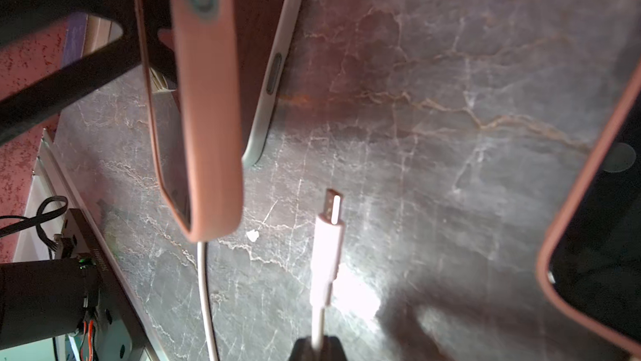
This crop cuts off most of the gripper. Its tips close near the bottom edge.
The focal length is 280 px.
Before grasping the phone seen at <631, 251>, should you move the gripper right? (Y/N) Y
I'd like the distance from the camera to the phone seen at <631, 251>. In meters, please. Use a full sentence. The picture puts the phone seen at <631, 251> at a depth of 0.076 metres.
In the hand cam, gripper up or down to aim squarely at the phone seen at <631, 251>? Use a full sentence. To aim directly at the phone seen at <631, 251>, the end effector must shift, in its own camera frame, up.
